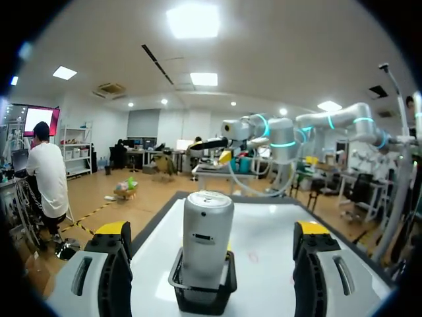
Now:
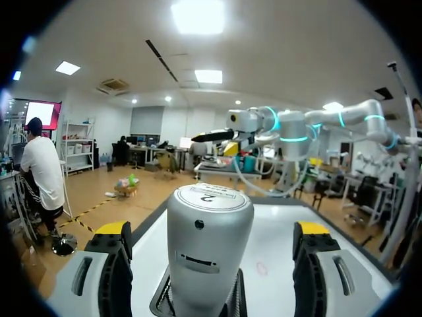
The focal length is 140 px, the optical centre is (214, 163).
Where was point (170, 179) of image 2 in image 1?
[168, 182]
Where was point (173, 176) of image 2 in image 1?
[171, 178]
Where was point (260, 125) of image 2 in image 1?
[251, 133]
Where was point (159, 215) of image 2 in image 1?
[162, 216]
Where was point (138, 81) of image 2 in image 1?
[134, 85]
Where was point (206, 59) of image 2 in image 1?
[201, 62]
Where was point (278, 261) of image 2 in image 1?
[269, 252]
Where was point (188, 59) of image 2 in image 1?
[183, 62]
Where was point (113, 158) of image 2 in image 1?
[110, 161]
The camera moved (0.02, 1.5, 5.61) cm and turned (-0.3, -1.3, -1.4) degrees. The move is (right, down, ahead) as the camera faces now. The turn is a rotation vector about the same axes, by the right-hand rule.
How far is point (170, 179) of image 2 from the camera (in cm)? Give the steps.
Match in image 1: (168, 182)
Lens distortion: small
Without the rotation = (168, 182) rotated by (0.3, 1.3, 1.4) degrees = (171, 180)
Parallax in x = 171 - 170 = 1 px, too small to triangulate
Depth by eye ≈ 359.6 cm
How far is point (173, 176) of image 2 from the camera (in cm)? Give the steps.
Match in image 1: (171, 178)
Lens distortion: small
Without the rotation = (171, 178) rotated by (0.3, 1.3, 1.4) degrees = (174, 176)
Parallax in x = 174 - 173 = 1 px, too small to triangulate
Depth by eye ≈ 406.2 cm
